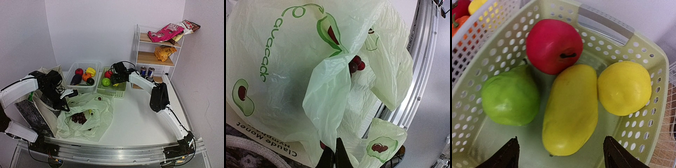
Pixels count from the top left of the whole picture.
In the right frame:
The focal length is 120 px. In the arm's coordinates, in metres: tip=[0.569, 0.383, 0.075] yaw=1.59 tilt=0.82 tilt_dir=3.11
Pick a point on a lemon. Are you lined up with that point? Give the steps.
Lemon: at (624, 88)
Where the gripper would land if lowered straight down: (559, 143)
Offset right in the picture ≈ 0.074 m
Offset up in the picture ≈ 0.055 m
Picture right, in the arm's axes = (cos(yaw), sin(yaw)) = (cos(1.59), sin(1.59)) = (-0.019, 1.000)
Picture up, in the arm's axes = (-sin(yaw), cos(yaw)) = (-1.000, -0.019)
Move = offset right × picture right + offset up × picture up = 0.074 × (-0.019, 1.000) + 0.055 × (-1.000, -0.019) = (-0.056, 0.073) m
New position = tip + move = (0.569, 0.383) + (-0.056, 0.073) = (0.513, 0.456) m
Length of the move = √((-0.056)² + 0.073²) = 0.092 m
Lined up (within 0.02 m)? 0.092 ≥ 0.02, so no
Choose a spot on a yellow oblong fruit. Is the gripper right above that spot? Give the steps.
Yellow oblong fruit: at (571, 109)
Where the gripper would land if lowered straight down: (559, 143)
Offset right in the picture ≈ 0.012 m
Offset up in the picture ≈ 0.034 m
Picture right, in the arm's axes = (cos(yaw), sin(yaw)) = (cos(1.59), sin(1.59)) = (-0.019, 1.000)
Picture up, in the arm's axes = (-sin(yaw), cos(yaw)) = (-1.000, -0.019)
Move = offset right × picture right + offset up × picture up = 0.012 × (-0.019, 1.000) + 0.034 × (-1.000, -0.019) = (-0.034, 0.011) m
New position = tip + move = (0.569, 0.383) + (-0.034, 0.011) = (0.535, 0.394) m
Length of the move = √((-0.034)² + 0.011²) = 0.036 m
Lined up (within 0.02 m)? 0.036 ≥ 0.02, so no
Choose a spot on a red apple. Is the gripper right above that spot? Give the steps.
Red apple: at (554, 46)
Where the gripper would land if lowered straight down: (559, 143)
Offset right in the picture ≈ -0.006 m
Offset up in the picture ≈ 0.101 m
Picture right, in the arm's axes = (cos(yaw), sin(yaw)) = (cos(1.59), sin(1.59)) = (-0.019, 1.000)
Picture up, in the arm's axes = (-sin(yaw), cos(yaw)) = (-1.000, -0.019)
Move = offset right × picture right + offset up × picture up = -0.006 × (-0.019, 1.000) + 0.101 × (-1.000, -0.019) = (-0.101, -0.008) m
New position = tip + move = (0.569, 0.383) + (-0.101, -0.008) = (0.468, 0.375) m
Length of the move = √((-0.101)² + (-0.008)²) = 0.101 m
Lined up (within 0.02 m)? 0.101 ≥ 0.02, so no
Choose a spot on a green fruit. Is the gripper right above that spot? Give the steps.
Green fruit: at (509, 96)
Where the gripper would land if lowered straight down: (559, 143)
Offset right in the picture ≈ -0.052 m
Offset up in the picture ≈ 0.046 m
Picture right, in the arm's axes = (cos(yaw), sin(yaw)) = (cos(1.59), sin(1.59)) = (-0.019, 1.000)
Picture up, in the arm's axes = (-sin(yaw), cos(yaw)) = (-1.000, -0.019)
Move = offset right × picture right + offset up × picture up = -0.052 × (-0.019, 1.000) + 0.046 × (-1.000, -0.019) = (-0.045, -0.053) m
New position = tip + move = (0.569, 0.383) + (-0.045, -0.053) = (0.524, 0.330) m
Length of the move = √((-0.045)² + (-0.053)²) = 0.070 m
Lined up (within 0.02 m)? 0.070 ≥ 0.02, so no
